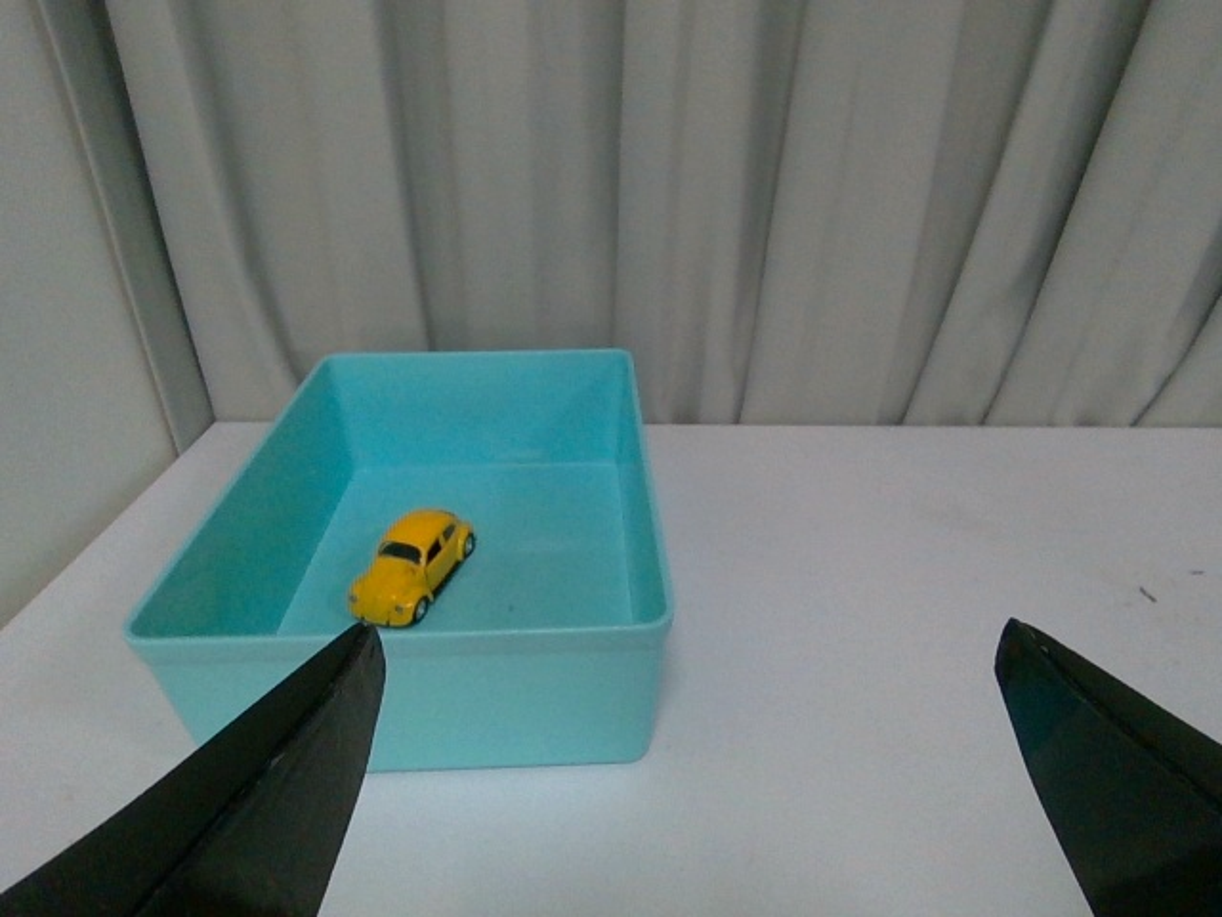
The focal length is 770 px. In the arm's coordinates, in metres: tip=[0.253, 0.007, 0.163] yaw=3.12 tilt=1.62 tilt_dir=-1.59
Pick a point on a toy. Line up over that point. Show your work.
Toy: at (422, 549)
Going straight down, the gripper lands: below the image
Error right in the image ≈ -0.120 m
Error up in the image ≈ 0.310 m
Image right, in the arm's axes = (cos(yaw), sin(yaw)) = (cos(3.12), sin(3.12)) = (-1.000, 0.022)
Image up, in the arm's axes = (-sin(yaw), cos(yaw)) = (-0.022, -1.000)
Move = error right × image right + error up × image up = -0.120 × (-1.000, 0.022) + 0.310 × (-0.022, -1.000) = (0.113, -0.313) m
New position = tip + move = (0.253, 0.007) + (0.113, -0.313) = (0.366, -0.306) m
Distance to move = √(0.113² + (-0.313)²) = 0.333 m
Lined up before moving (within 0.02 m)? 0.333 ≥ 0.02, so no
